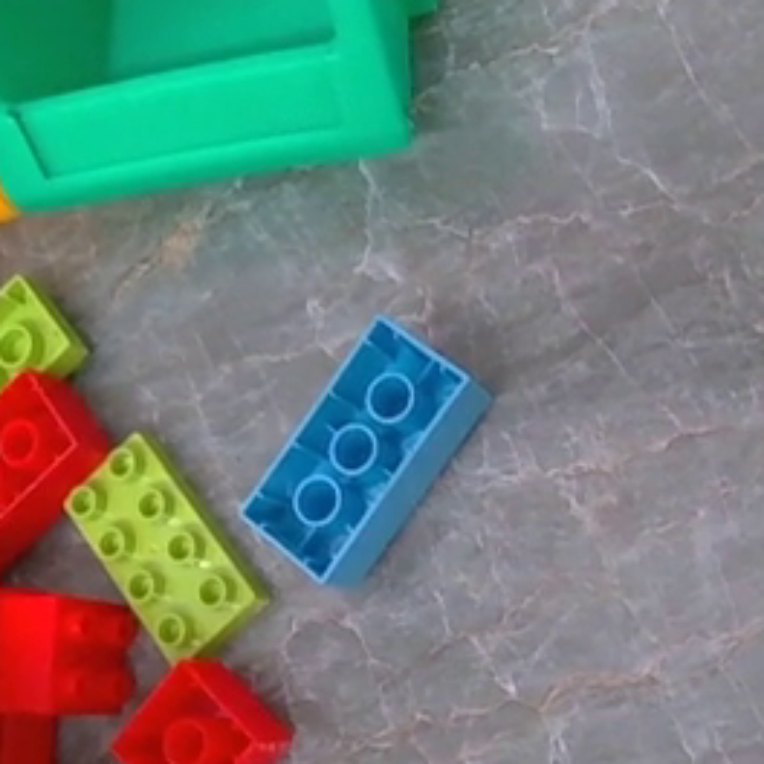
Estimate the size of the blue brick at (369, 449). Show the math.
Real span ~ 6.5 cm
Endpoints: (291, 558), (438, 354)
Span in the image = sqrt((438 - 291)**2 + (558 - 354)**2) = 251 px
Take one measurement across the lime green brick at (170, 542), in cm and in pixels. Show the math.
Real span ~ 3.2 cm
Endpoints: (116, 581), (206, 517)
Span in the image = sqrt((206 - 116)**2 + (581 - 517)**2) = 110 px
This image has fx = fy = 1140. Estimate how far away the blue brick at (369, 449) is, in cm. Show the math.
Distance from the camera = focal length * real span / span in the image = 1140 * 6.5 / 251 = 29.5 cm
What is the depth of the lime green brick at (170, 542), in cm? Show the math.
Distance from the camera = focal length * real span / span in the image = 1140 * 3.2 / 110 = 33.2 cm
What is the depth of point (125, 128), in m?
0.298
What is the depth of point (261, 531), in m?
0.290
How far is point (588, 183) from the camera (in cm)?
30.3
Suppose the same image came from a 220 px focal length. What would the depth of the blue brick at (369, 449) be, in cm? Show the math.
Distance from the camera = focal length * real span / span in the image = 220 * 6.5 / 251 = 5.7 cm
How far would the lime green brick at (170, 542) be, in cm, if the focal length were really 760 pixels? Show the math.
Distance from the camera = focal length * real span / span in the image = 760 * 3.2 / 110 = 22.1 cm
